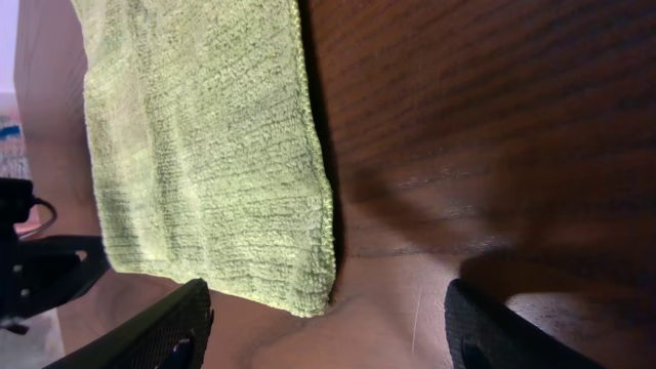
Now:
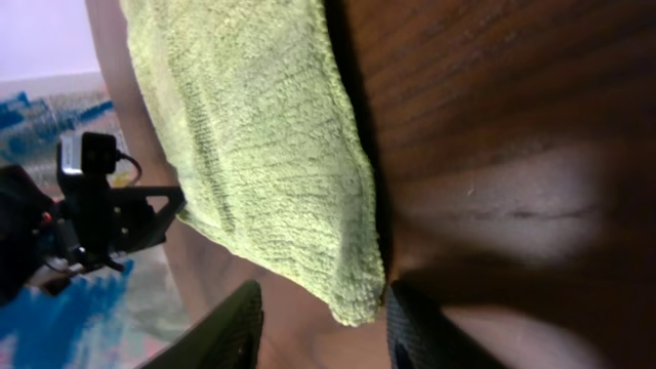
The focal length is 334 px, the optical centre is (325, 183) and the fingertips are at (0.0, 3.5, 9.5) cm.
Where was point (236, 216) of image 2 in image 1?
[185, 244]
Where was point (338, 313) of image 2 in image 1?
[297, 305]
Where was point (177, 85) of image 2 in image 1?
[149, 121]
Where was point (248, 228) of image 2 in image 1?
[209, 249]
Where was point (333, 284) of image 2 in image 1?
[293, 284]
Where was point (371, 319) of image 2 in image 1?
[322, 311]
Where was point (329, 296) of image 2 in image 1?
[285, 300]
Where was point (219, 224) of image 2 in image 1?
[165, 254]
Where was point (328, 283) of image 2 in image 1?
[285, 289]
